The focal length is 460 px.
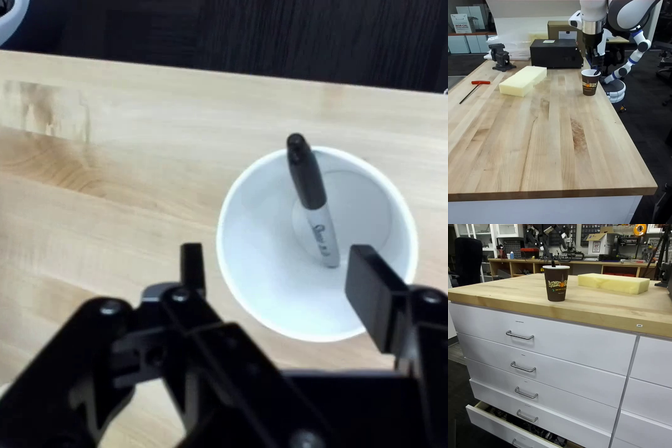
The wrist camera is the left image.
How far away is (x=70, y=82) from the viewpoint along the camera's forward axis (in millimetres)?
370

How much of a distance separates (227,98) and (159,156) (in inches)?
2.70

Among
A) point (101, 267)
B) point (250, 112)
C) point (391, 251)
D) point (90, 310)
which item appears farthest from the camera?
point (101, 267)

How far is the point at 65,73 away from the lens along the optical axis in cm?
37.0

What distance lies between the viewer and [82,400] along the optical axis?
9.0 cm

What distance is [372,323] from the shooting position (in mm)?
150

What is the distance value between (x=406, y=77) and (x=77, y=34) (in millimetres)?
968

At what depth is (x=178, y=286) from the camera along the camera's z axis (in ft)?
0.42

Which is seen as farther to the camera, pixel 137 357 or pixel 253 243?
pixel 253 243

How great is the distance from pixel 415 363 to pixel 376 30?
3.838 feet

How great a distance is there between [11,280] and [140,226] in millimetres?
158

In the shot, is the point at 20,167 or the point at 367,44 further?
the point at 367,44

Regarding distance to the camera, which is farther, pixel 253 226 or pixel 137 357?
pixel 253 226

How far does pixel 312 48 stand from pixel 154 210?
3.163ft

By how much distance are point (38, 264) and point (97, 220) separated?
81mm

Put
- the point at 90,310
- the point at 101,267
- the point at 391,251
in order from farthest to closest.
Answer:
the point at 101,267 > the point at 391,251 > the point at 90,310

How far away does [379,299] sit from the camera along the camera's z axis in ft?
0.48

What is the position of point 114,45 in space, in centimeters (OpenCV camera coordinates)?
(-33.3, -54.1, 136.2)

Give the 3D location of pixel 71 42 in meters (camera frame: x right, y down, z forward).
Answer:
(-0.483, -0.573, 1.413)

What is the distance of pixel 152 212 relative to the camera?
1.170 feet

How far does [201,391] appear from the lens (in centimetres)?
9.7

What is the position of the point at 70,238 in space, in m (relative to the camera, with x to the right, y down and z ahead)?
(-0.134, 0.013, 0.390)

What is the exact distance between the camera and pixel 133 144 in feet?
1.16
